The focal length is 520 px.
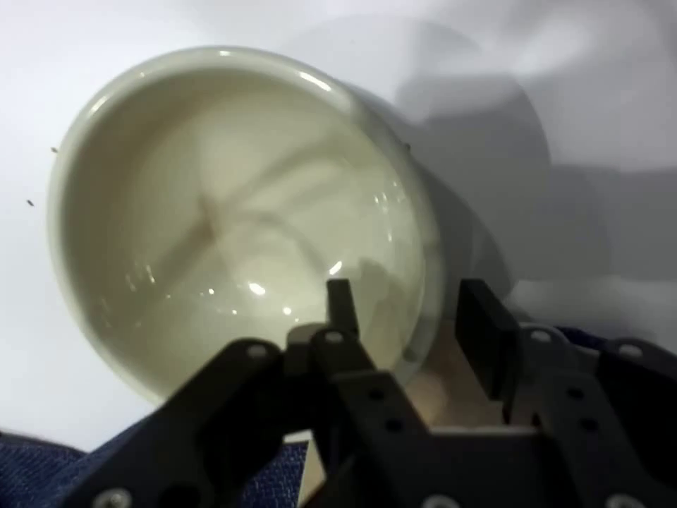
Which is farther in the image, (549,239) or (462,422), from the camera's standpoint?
(462,422)

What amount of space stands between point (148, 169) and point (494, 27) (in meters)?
0.125

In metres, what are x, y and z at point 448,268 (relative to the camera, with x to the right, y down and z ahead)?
(0.044, 0.006, 0.212)

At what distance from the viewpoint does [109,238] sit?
167 mm

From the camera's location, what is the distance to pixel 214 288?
19.6 centimetres

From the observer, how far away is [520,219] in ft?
0.655

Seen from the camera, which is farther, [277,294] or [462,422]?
[462,422]

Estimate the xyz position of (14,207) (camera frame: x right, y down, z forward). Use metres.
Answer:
(-0.151, -0.022, 0.234)

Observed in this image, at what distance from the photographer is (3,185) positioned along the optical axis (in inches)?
9.07

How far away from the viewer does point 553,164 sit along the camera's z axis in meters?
0.190

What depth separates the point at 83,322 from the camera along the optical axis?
16.1 centimetres

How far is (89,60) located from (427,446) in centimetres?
19.8

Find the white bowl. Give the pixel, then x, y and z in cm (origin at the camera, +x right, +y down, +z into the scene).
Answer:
(233, 212), at (-3.9, -1.6, 19.1)

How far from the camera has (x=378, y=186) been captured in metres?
0.176

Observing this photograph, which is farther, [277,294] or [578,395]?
[277,294]

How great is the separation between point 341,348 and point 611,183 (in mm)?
127

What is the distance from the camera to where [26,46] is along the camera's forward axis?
0.674 feet

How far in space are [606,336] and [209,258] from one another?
0.159m
